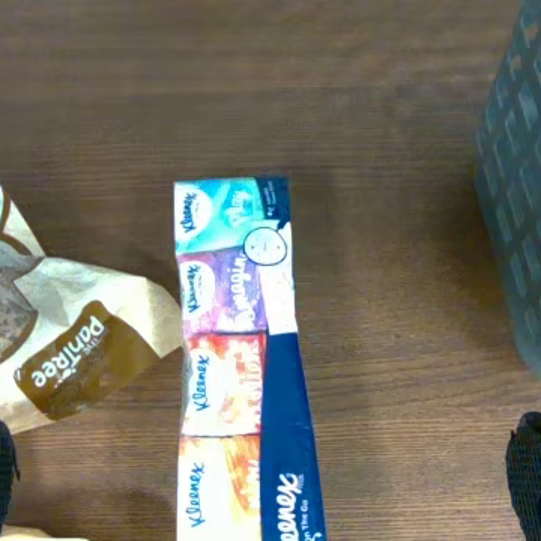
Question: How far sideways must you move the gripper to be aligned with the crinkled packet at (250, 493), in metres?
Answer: 0.011 left

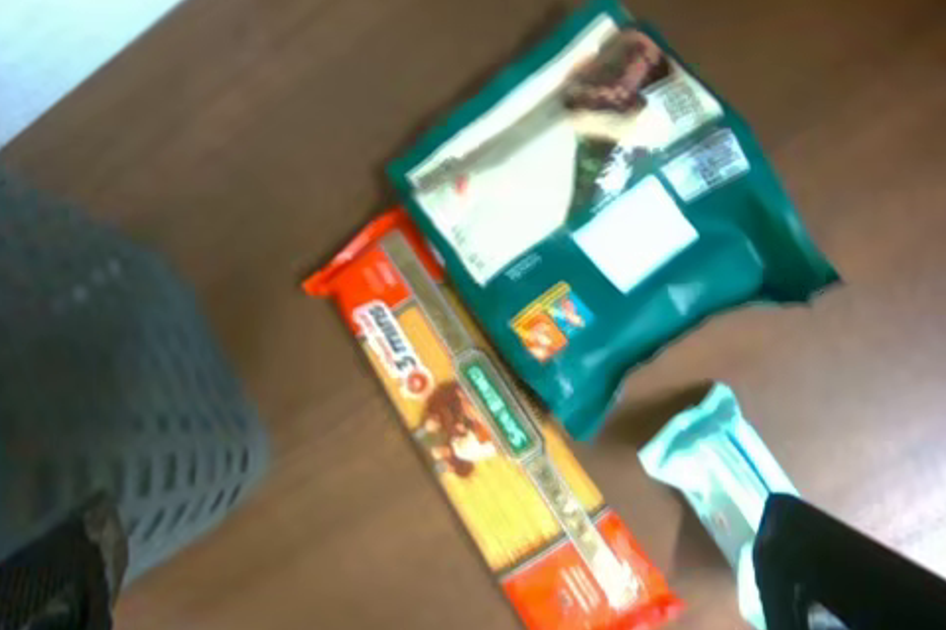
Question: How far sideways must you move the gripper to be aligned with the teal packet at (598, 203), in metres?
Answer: 0.092 right

